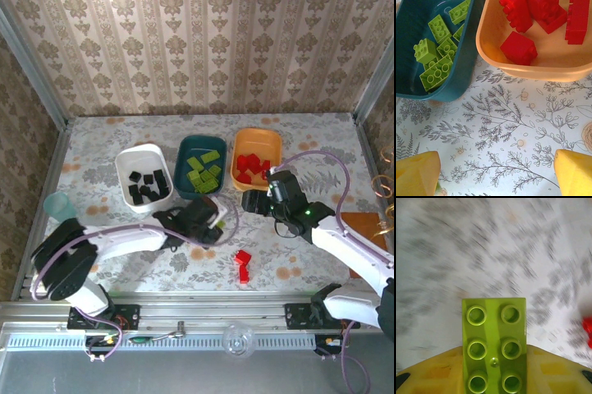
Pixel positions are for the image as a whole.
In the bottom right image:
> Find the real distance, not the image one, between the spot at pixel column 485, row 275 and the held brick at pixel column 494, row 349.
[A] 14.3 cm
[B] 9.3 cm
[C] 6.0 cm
B
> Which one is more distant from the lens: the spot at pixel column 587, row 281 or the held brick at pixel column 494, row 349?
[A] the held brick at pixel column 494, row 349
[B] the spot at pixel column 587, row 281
B
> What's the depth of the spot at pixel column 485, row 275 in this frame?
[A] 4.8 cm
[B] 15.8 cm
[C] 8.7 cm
B
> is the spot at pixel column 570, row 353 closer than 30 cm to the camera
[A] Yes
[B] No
A
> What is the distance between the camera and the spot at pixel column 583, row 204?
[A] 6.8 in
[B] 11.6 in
A
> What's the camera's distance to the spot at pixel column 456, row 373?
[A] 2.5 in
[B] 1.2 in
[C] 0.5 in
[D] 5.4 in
A
